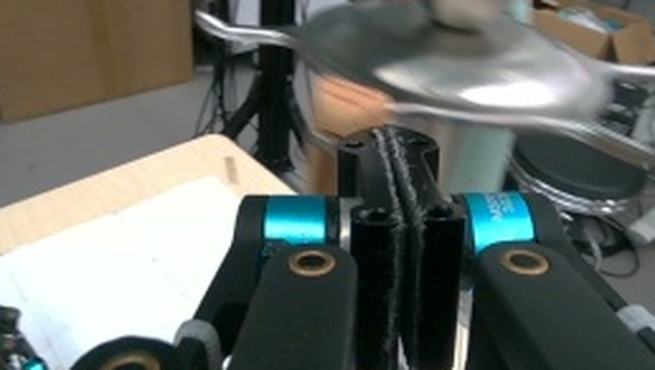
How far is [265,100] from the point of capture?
160.5 centimetres

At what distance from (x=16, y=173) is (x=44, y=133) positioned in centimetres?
23.9

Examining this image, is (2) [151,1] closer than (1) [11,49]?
No

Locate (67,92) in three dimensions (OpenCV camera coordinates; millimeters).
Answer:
(-962, -343, 2007)

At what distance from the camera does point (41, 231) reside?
0.648 m

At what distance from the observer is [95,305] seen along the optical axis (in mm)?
552

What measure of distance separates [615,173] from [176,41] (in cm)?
166.1

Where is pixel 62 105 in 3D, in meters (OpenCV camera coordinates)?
(-0.986, -0.298, 2.022)

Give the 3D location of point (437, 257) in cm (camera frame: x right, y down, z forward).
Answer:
(1.7, 1.1, 8.5)

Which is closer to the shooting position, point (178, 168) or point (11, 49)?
point (178, 168)

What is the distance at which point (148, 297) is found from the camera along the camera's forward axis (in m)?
0.565

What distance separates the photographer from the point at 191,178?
75.1cm

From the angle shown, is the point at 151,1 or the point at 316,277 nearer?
the point at 316,277

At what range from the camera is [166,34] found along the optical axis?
213.2 centimetres

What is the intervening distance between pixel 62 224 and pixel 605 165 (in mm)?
1127

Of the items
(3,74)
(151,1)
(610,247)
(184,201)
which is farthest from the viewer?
(151,1)

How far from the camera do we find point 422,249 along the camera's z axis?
8.4 centimetres

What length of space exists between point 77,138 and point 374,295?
2035 millimetres

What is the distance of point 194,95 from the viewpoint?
2235mm

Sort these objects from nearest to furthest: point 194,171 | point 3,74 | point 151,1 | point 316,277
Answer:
point 316,277 < point 194,171 < point 3,74 < point 151,1

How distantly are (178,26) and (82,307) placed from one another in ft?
5.918

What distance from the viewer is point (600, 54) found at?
246.0cm

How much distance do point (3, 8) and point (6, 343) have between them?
1726 millimetres
